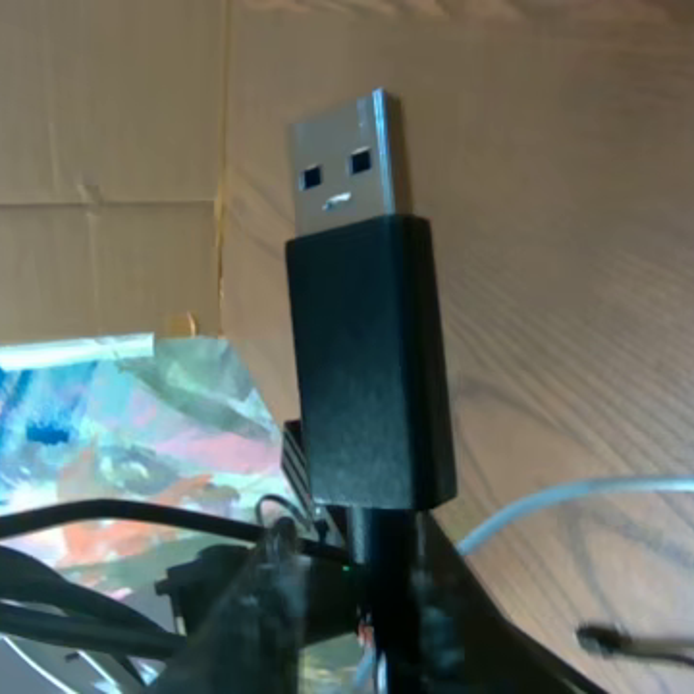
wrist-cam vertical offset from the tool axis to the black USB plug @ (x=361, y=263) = Up by 46 mm.
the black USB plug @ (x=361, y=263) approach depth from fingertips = 11 mm.
